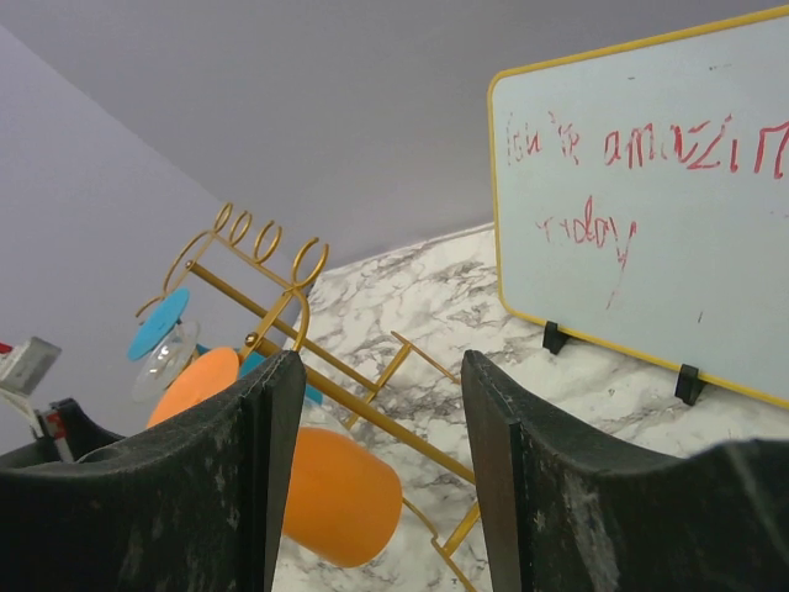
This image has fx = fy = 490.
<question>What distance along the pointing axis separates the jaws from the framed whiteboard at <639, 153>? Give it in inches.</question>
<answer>10.9 inches</answer>
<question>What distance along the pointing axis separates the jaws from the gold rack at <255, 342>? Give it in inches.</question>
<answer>3.3 inches</answer>
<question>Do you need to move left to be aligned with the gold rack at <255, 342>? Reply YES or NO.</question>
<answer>YES</answer>
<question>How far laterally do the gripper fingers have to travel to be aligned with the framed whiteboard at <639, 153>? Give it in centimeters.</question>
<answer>21.3 centimeters right</answer>
